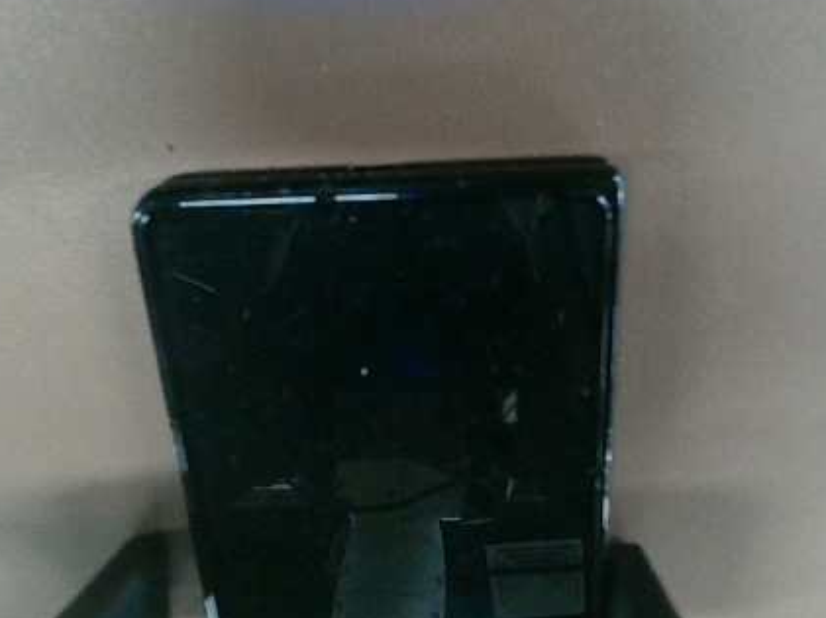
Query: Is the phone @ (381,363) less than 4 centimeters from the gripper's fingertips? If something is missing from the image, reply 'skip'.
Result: No
